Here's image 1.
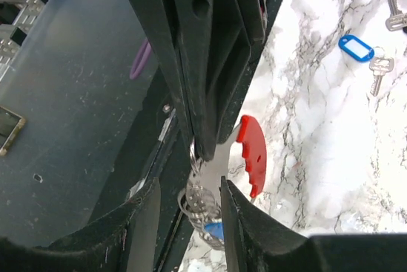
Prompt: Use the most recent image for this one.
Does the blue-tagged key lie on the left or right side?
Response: right

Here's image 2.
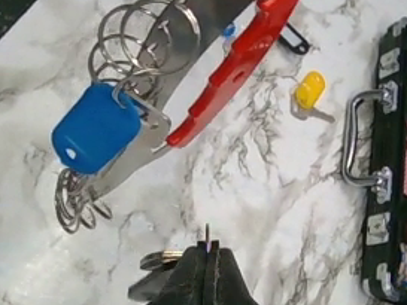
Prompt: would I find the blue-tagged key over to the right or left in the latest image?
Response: left

